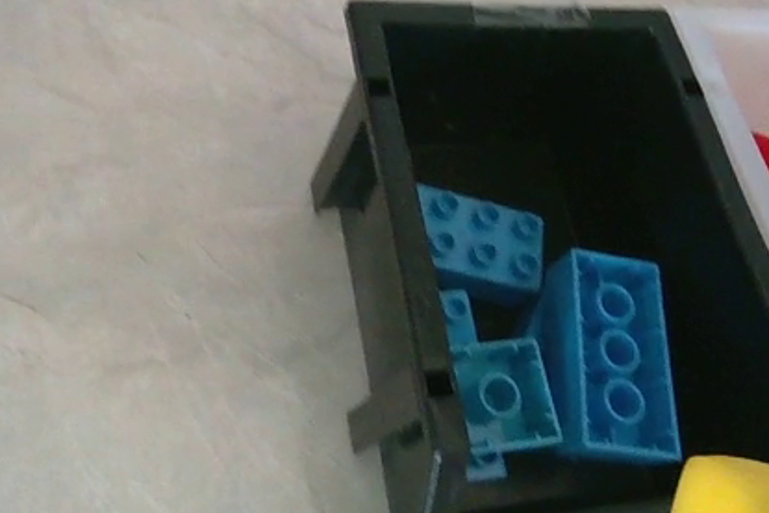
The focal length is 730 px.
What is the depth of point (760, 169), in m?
0.234
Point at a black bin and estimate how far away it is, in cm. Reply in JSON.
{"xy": [564, 113], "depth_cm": 29.6}
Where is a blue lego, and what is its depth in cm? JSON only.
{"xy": [486, 247], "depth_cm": 26.7}
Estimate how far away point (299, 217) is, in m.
0.283
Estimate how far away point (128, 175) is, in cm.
27.7
